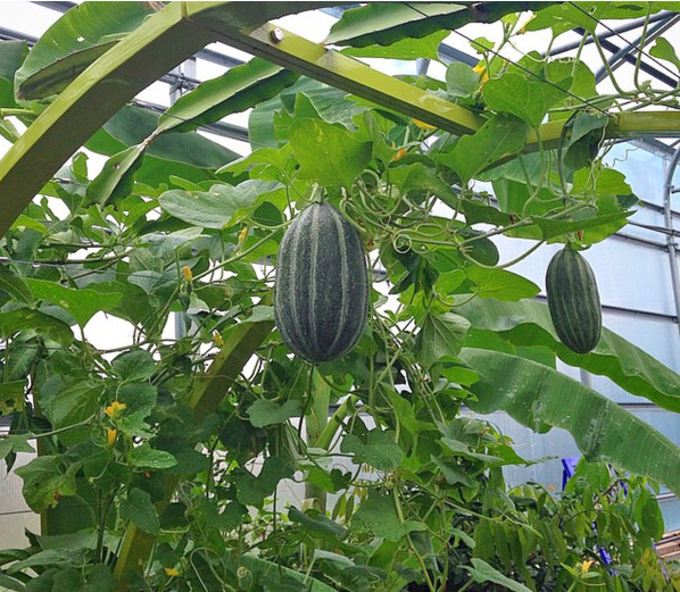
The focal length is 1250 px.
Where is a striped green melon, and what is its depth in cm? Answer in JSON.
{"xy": [321, 285], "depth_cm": 186.5}
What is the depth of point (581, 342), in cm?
216.7
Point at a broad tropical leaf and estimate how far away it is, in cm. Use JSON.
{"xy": [160, 150], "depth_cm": 275.9}
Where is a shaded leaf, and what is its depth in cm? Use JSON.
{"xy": [226, 94], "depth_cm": 204.9}
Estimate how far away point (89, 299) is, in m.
2.100
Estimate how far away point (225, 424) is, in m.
2.345
